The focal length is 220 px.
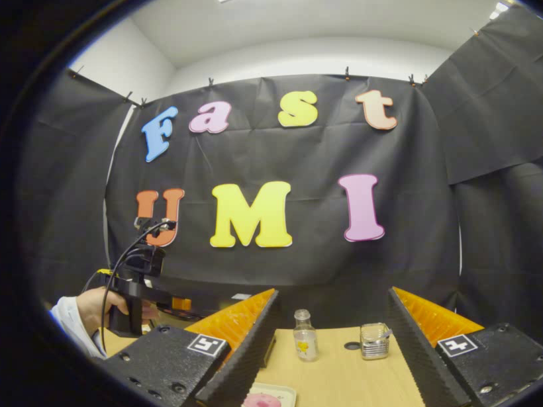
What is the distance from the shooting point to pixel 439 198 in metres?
0.687

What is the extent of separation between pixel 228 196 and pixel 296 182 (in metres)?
0.307

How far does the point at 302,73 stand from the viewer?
115.1cm

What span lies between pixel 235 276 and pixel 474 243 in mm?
979

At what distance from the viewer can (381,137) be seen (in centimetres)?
83.1

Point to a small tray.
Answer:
[277, 396]

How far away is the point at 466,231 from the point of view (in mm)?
562

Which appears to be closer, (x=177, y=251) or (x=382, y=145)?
(x=382, y=145)

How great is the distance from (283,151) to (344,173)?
0.293 metres

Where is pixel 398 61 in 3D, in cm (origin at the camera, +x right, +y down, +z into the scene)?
(105.0, -158.6, 131.7)

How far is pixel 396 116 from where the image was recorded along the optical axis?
2.748 feet

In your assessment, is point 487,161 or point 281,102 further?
point 281,102

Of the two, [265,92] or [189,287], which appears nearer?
[189,287]

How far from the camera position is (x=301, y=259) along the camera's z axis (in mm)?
800

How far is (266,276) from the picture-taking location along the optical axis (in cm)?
81.8

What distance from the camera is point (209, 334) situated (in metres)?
0.086

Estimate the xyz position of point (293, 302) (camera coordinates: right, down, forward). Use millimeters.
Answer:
(64, 450, 769)

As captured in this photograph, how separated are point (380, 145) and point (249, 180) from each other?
0.605 m
